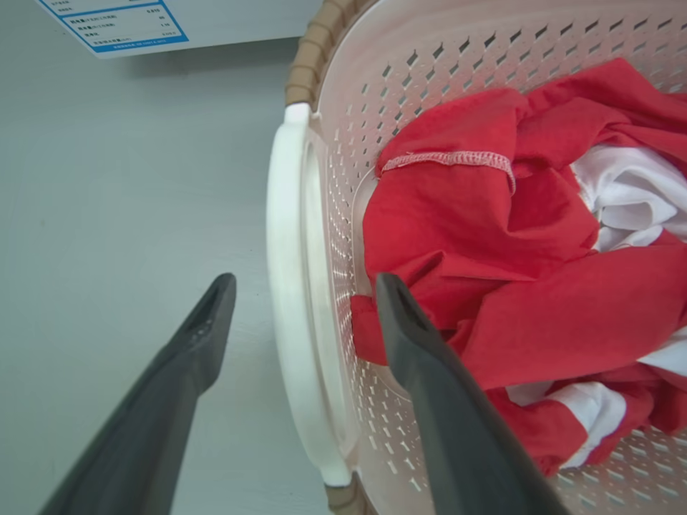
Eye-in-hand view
**What is the distance between the surface at (287, 345) and the surface at (630, 146), measured point to point in cm?**
roughly 21.0 cm

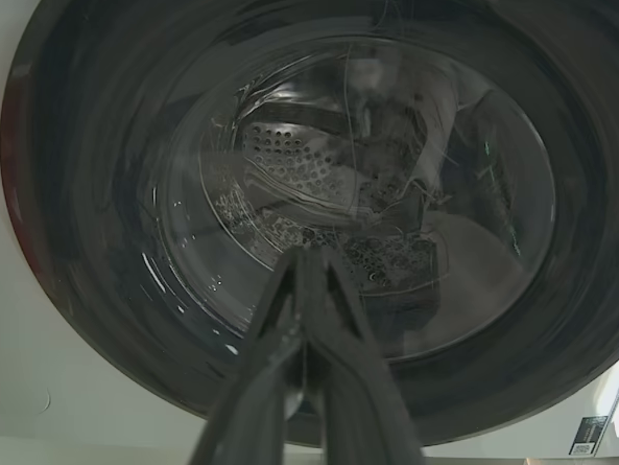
**What is the distance between the surface at (77, 75) and the surface at (439, 233), measured point to point in cm?**
roughly 29.3 cm

